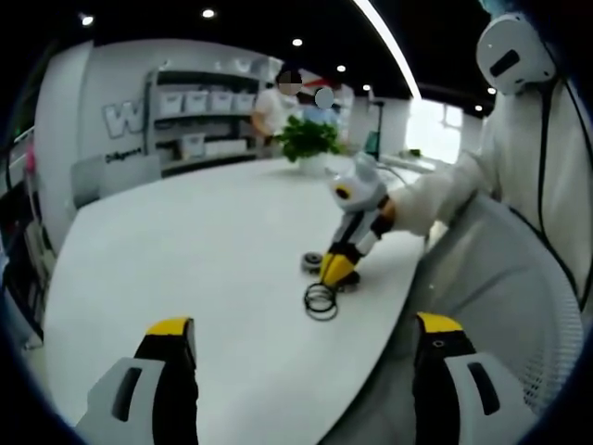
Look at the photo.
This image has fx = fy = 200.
Query: What's the camera depth reading for the spot at [184, 357]?
Result: That's 6.5 cm.
Query: How far does the camera sit from the spot at [256, 92]?
Result: Roughly 239.2 cm.
Query: At what distance from the camera does the spot at [145, 288] appear?
Result: Roughly 23.6 cm from the viewpoint.
Query: distance from camera to the spot at [166, 139]?
Result: Looks like 195.7 cm.
